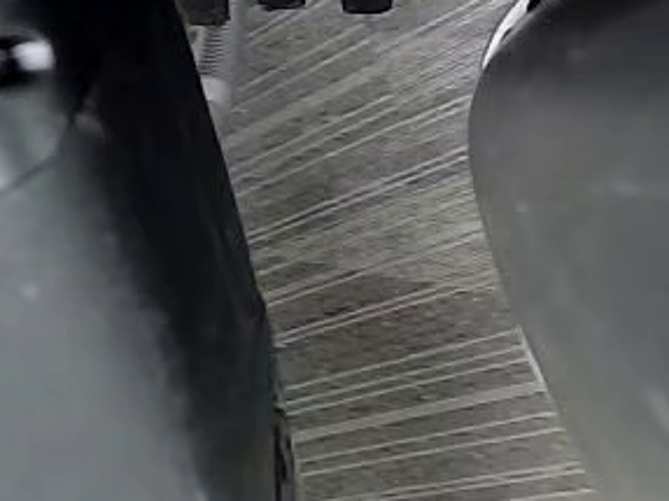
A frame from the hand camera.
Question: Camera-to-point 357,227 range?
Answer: about 74.0cm

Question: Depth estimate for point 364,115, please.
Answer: about 69.6cm

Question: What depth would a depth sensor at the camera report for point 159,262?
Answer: about 6.2cm

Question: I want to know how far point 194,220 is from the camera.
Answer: about 6.7cm

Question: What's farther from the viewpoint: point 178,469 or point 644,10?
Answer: point 644,10

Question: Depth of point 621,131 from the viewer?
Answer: about 10.5cm

